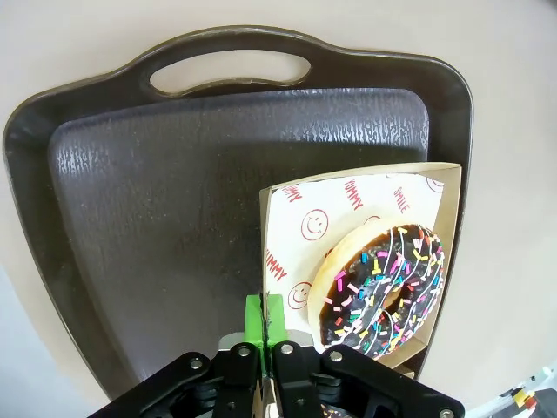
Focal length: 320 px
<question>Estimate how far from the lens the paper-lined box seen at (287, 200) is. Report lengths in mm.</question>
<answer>roughly 141 mm</answer>
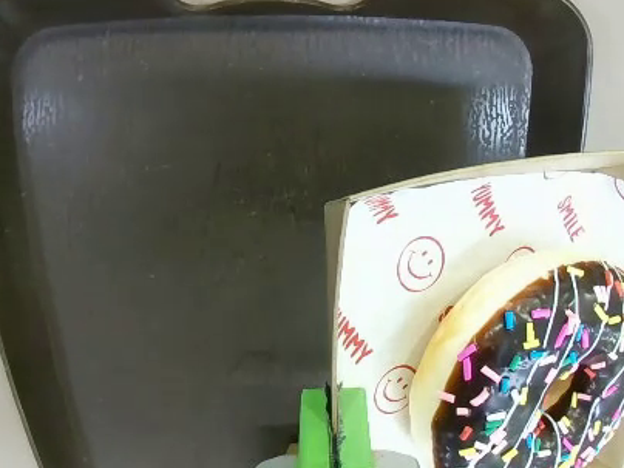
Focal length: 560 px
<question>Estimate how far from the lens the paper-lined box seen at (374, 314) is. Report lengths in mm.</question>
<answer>roughly 141 mm</answer>
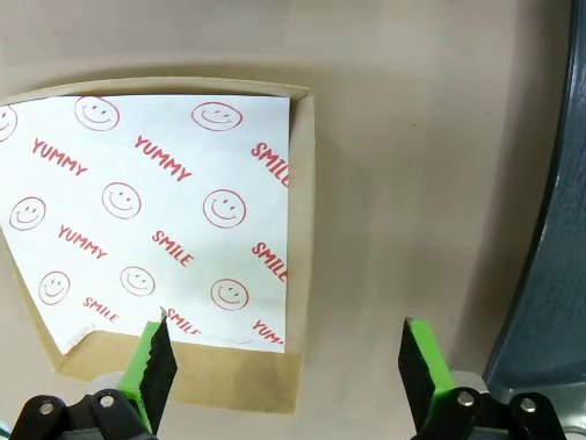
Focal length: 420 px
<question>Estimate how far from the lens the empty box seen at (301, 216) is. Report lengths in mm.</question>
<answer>roughly 166 mm</answer>
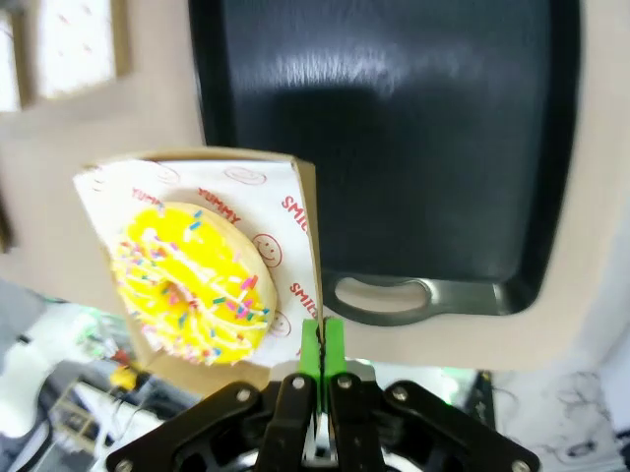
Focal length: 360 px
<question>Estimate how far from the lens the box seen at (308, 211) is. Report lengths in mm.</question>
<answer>roughly 129 mm</answer>
